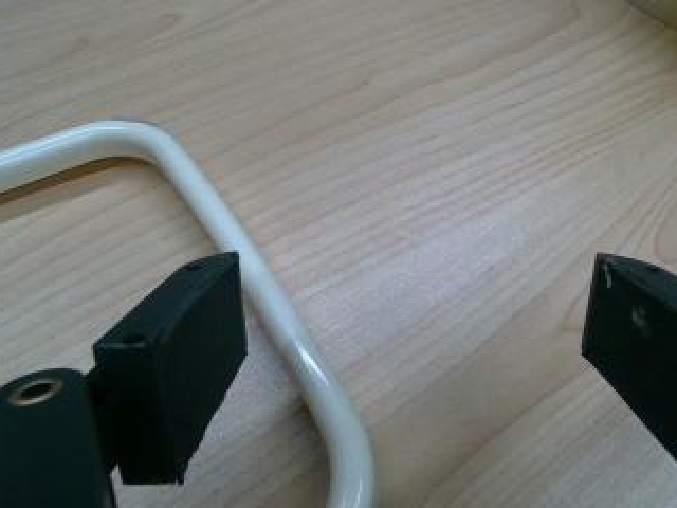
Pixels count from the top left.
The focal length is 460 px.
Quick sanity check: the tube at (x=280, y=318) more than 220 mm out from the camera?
No.
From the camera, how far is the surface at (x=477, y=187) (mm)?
The surface at (x=477, y=187) sits about 162 mm away.
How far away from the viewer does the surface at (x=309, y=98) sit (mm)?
191 mm.
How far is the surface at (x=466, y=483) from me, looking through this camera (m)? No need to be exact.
About 0.11 m.
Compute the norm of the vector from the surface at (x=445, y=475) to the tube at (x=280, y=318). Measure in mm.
My estimate is 55 mm.
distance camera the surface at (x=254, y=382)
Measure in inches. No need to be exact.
It's about 5 in away.
